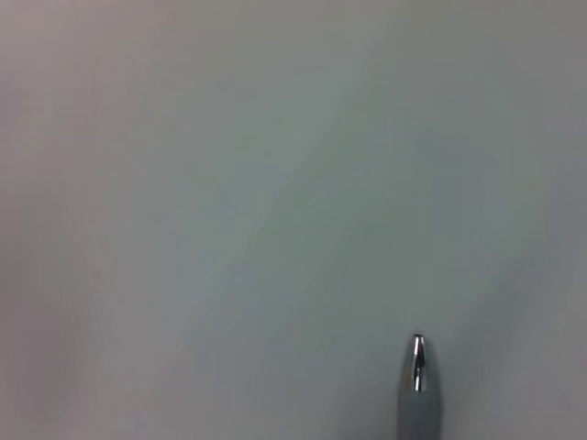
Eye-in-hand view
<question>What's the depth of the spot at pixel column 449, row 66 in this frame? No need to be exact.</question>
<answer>About 0.18 m.</answer>
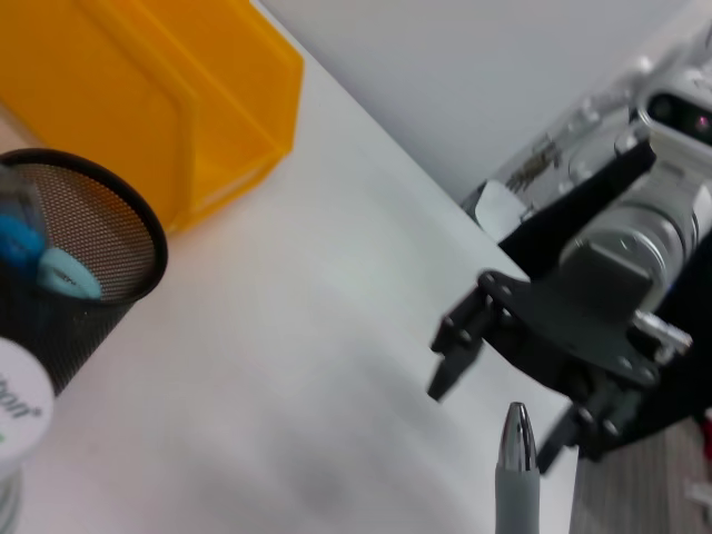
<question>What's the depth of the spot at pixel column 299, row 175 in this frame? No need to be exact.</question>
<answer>About 0.63 m.</answer>
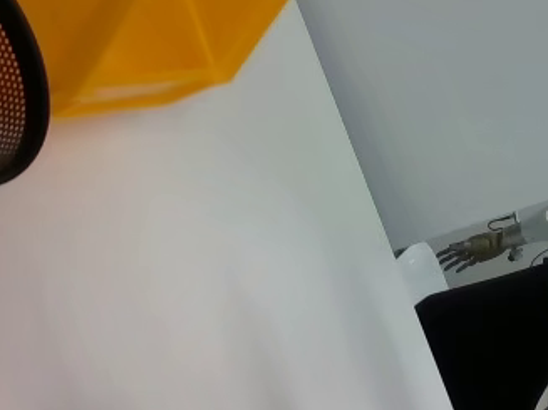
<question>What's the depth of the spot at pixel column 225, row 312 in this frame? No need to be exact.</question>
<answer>About 0.58 m.</answer>
